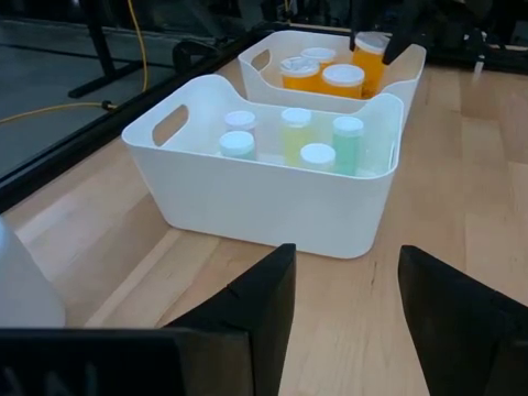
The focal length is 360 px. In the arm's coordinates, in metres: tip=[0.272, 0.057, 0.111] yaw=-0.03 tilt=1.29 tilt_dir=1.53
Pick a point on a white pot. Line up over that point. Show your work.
White pot: at (11, 298)
Going straight down, the gripper lands: below the image
Offset right in the image ≈ -0.157 m
Offset up in the image ≈ 0.034 m
Image right, in the arm's axes = (cos(yaw), sin(yaw)) = (cos(-0.03), sin(-0.03)) = (1.000, -0.030)
Image up, in the arm's axes = (-sin(yaw), cos(yaw)) = (0.030, 1.000)
Move = offset right × image right + offset up × image up = -0.157 × (1.000, -0.030) + 0.034 × (0.030, 1.000) = (-0.156, 0.039) m
New position = tip + move = (0.272, 0.057) + (-0.156, 0.039) = (0.116, 0.096) m
Length of the move = √((-0.156)² + 0.039²) = 0.161 m
Already lined up (within 0.02 m)? 0.161 ≥ 0.02, so no
